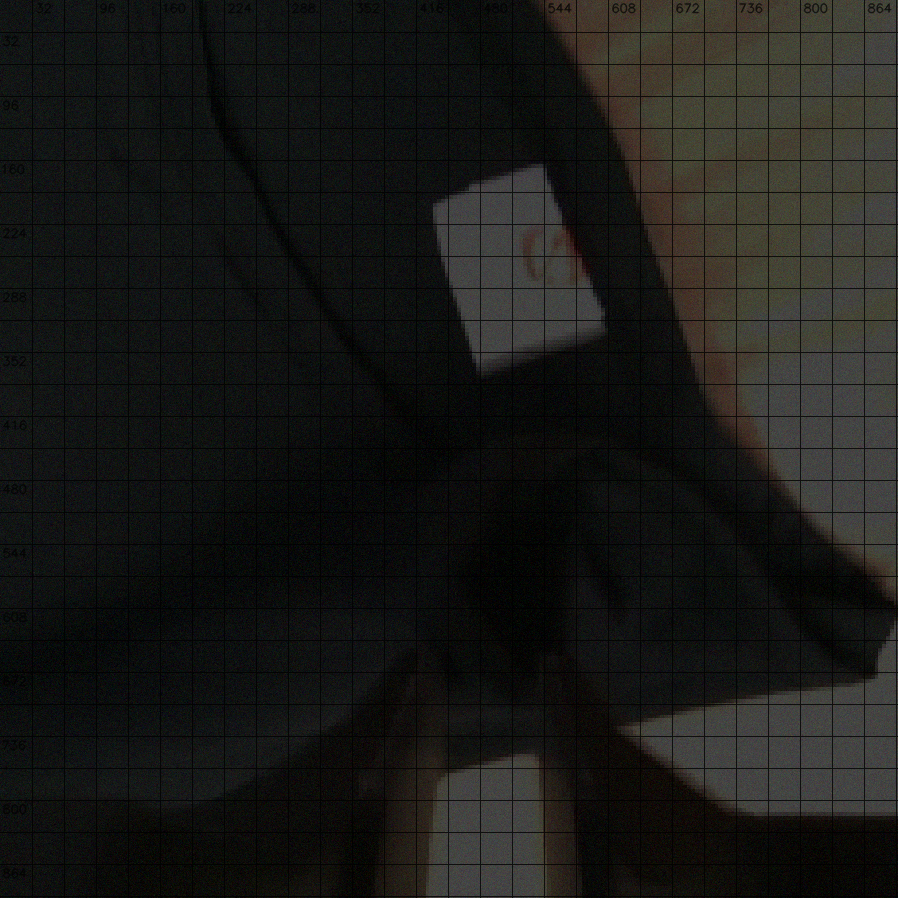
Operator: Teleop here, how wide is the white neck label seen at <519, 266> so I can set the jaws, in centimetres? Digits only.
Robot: 2.5
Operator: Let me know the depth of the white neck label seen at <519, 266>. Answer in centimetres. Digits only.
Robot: 17.8
